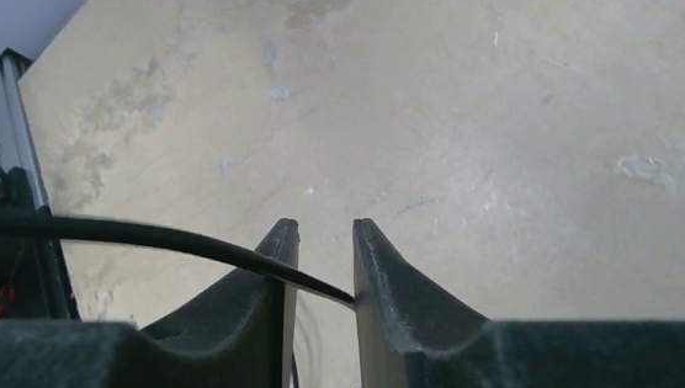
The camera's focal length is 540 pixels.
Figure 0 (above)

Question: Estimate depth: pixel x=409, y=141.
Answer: 33.4 centimeters

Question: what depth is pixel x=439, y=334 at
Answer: 7.2 centimeters

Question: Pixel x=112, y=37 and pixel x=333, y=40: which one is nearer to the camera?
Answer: Pixel x=333, y=40

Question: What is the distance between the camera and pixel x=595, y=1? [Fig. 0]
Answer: 30.0 centimeters

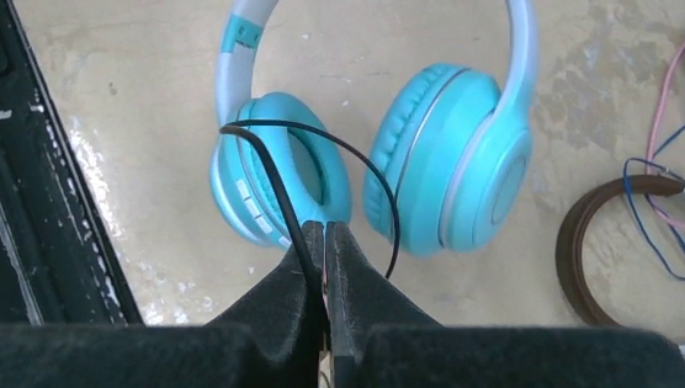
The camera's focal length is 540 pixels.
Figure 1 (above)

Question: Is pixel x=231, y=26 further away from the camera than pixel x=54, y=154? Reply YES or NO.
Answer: NO

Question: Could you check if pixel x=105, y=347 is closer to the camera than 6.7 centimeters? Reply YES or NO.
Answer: YES

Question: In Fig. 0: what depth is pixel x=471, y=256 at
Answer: 29.4 centimeters

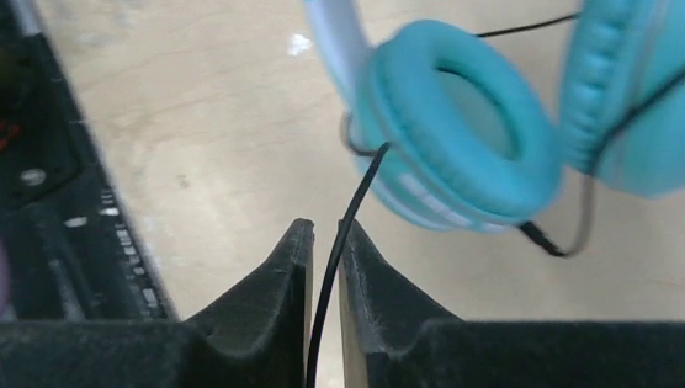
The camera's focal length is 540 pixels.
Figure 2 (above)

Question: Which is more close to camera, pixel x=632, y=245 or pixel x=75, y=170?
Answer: Pixel x=632, y=245

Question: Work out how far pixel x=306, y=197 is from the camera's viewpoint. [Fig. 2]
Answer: 39.1 centimeters

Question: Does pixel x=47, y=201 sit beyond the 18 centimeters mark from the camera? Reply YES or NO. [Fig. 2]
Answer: YES

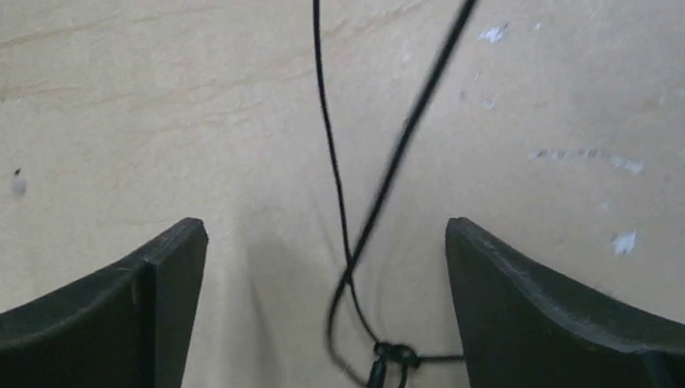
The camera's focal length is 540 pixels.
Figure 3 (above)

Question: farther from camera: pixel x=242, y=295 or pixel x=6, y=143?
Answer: Pixel x=6, y=143

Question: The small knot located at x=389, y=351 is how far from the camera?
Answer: 15.5 centimeters

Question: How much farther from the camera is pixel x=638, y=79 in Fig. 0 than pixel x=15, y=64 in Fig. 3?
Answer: 7.0 centimeters

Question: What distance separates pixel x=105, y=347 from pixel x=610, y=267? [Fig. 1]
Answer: 51.0 centimeters

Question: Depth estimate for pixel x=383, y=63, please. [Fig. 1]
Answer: 48.1 centimeters

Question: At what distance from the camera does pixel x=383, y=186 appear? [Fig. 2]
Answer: 20.1 centimeters

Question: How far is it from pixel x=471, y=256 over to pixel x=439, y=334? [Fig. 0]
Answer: 23.0 centimeters

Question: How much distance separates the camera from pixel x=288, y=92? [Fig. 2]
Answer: 40.0 centimeters

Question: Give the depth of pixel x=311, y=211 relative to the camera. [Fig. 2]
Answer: 39.0 centimeters

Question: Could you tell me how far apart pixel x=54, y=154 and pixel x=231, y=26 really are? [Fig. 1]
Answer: 23.9 centimeters

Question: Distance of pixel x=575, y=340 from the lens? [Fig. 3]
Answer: 7.4 centimeters

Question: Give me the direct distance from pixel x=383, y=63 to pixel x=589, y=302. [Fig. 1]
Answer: 26.5 centimeters

